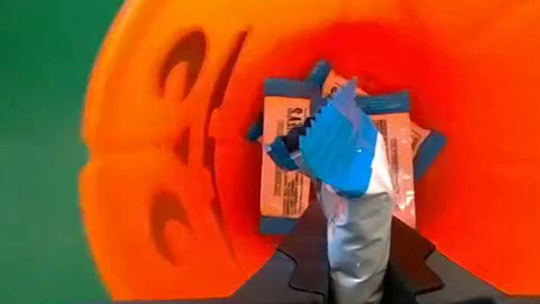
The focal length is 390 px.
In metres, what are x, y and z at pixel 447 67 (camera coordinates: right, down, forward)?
(0.091, -0.043, 0.190)

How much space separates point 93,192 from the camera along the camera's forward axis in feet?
0.404

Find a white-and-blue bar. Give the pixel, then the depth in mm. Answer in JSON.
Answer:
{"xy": [343, 180], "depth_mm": 65}

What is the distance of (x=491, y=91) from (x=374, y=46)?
70 mm

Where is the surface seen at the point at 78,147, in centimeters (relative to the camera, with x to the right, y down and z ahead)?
(-12.4, -0.3, 26.5)

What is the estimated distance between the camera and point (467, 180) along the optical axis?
0.650 feet

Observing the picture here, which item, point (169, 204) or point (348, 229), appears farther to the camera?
point (169, 204)

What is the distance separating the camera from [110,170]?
5.11 inches

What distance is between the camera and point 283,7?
17.3 cm

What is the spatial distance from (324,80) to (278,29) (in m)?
0.055

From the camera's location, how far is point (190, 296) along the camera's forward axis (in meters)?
0.149

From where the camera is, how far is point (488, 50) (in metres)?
0.156

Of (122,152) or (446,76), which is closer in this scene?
(122,152)

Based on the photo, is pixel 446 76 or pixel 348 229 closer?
pixel 348 229

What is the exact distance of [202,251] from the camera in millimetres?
175

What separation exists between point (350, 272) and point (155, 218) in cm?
10.1

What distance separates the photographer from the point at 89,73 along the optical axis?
26.3cm

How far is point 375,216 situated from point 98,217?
0.091m
